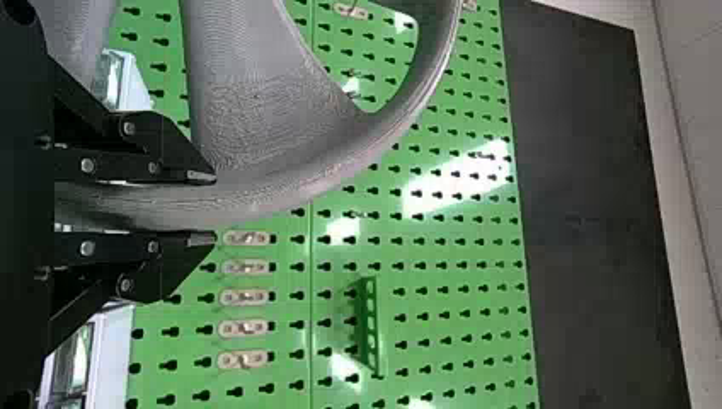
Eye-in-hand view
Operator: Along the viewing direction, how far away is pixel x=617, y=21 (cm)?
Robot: 132 centimetres.
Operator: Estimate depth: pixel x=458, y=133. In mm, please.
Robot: 838 millimetres.
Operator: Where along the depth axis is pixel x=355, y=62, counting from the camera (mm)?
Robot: 778 millimetres.
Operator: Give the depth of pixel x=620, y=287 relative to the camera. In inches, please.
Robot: 40 inches.
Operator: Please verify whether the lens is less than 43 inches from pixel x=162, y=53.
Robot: Yes.
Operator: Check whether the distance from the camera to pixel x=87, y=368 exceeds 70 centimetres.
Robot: No.
